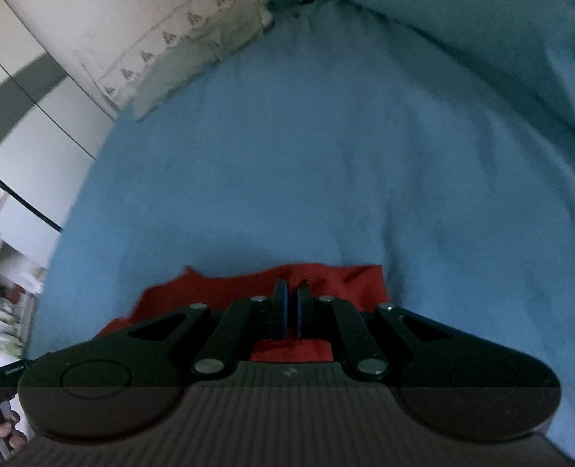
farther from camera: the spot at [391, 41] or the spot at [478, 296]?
The farther one is the spot at [391, 41].

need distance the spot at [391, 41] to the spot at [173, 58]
Straight line: 77.9 cm.

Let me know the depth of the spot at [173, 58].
It's roughly 79.5 cm from the lens.

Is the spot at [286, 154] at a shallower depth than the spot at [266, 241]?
No.

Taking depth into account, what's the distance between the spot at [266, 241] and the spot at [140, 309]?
About 18.7 cm.

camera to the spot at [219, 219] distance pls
34.5 cm or so.

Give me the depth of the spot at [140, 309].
Somewhere near 30.7 cm.

